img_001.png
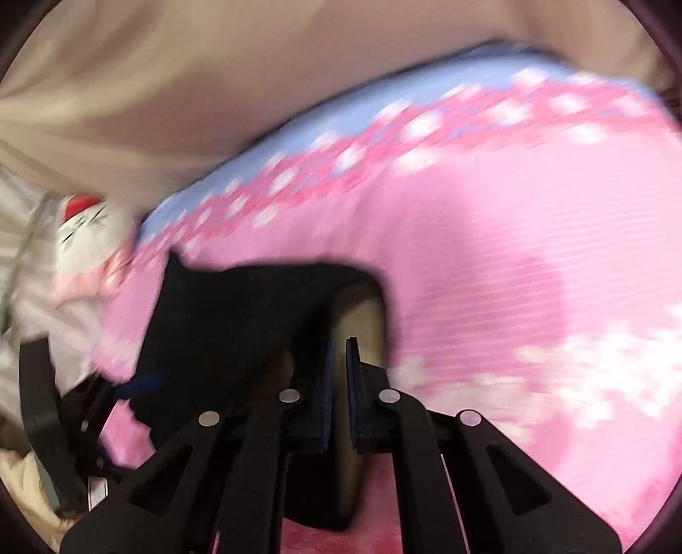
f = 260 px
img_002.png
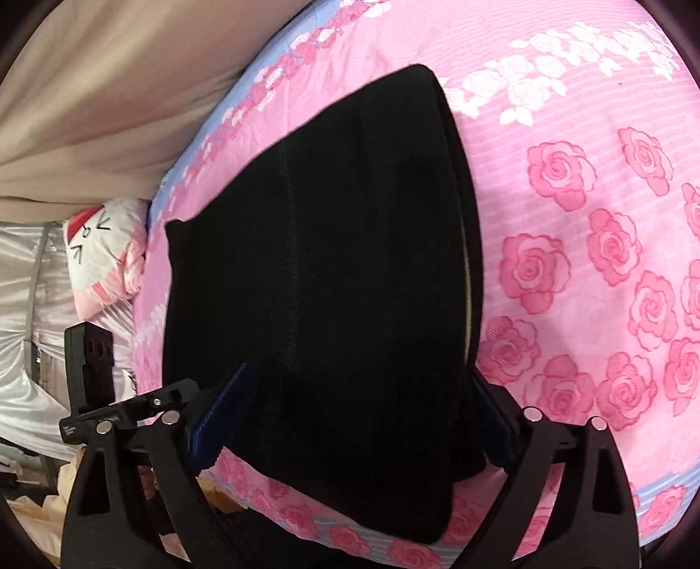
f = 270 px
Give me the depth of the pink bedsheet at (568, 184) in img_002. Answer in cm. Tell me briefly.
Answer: That's 8.6 centimetres.
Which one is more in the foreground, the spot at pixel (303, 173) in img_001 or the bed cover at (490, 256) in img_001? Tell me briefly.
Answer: Should be the bed cover at (490, 256) in img_001.
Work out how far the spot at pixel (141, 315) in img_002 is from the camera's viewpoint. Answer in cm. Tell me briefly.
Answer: About 58.9 centimetres from the camera.
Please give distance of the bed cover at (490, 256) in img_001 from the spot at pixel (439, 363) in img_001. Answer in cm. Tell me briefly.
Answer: My estimate is 8.0 centimetres.
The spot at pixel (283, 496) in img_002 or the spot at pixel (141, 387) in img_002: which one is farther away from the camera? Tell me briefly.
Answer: The spot at pixel (141, 387) in img_002, by depth.
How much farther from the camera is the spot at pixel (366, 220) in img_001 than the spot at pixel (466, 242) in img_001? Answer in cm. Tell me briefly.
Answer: Looks like 5.5 centimetres.
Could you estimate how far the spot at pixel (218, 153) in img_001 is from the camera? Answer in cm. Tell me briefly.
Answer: 45.2 centimetres.
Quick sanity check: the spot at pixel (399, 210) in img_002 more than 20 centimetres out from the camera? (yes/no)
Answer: no
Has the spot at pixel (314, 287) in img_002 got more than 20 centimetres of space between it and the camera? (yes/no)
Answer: no
